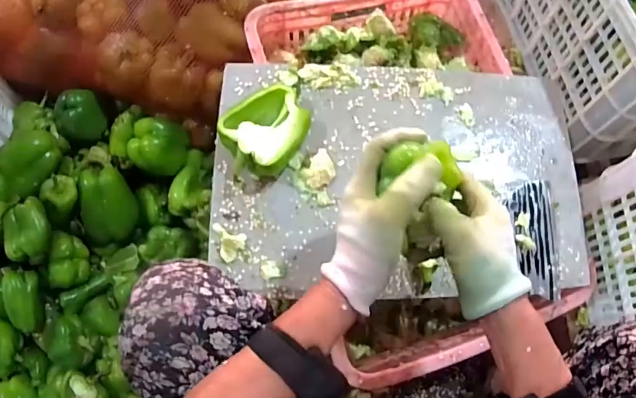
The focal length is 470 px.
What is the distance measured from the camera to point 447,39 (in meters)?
0.707

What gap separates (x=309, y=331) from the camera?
1.100 feet

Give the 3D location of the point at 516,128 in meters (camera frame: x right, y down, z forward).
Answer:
(0.257, -0.091, 0.570)

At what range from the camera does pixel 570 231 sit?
20.84 inches

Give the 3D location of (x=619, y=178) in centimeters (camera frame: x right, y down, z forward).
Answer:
(40.0, -2.3, 53.3)

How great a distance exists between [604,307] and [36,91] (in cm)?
102.9

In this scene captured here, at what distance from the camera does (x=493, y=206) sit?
365 millimetres

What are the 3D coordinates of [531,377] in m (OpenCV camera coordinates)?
(0.157, 0.136, 0.307)

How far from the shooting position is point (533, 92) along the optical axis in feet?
1.932

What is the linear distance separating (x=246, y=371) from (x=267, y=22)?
492mm

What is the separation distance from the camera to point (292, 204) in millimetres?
537

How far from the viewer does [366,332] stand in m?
0.657

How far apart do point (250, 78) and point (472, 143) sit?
29.1 cm

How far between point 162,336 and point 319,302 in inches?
4.85

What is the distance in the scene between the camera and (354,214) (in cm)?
35.6

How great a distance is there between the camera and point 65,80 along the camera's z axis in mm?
713

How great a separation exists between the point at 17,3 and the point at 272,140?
20.52 inches

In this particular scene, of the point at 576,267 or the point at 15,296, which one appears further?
the point at 15,296

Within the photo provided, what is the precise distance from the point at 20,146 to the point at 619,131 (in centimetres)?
91.6
